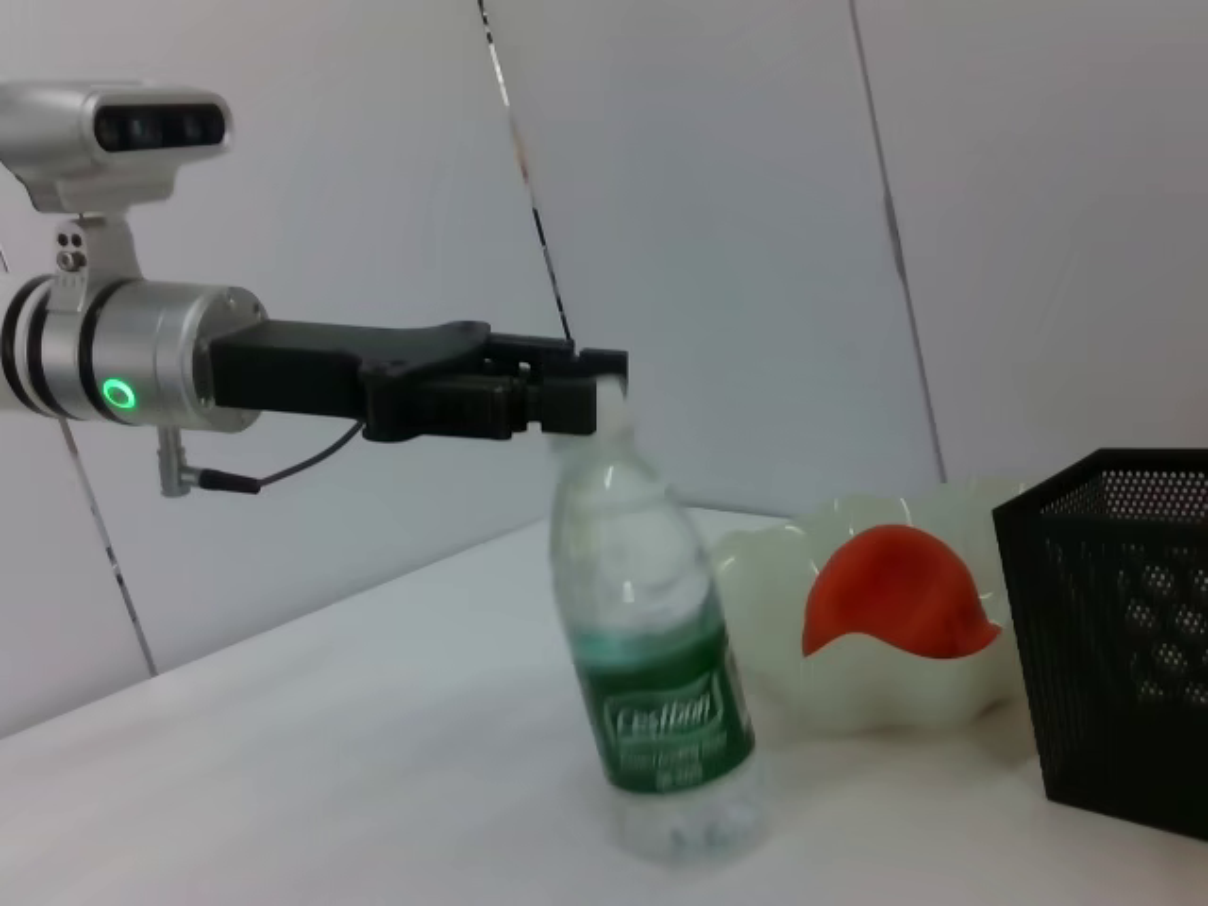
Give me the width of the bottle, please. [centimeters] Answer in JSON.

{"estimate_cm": 5.7}

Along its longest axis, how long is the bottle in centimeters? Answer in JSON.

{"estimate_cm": 15.8}

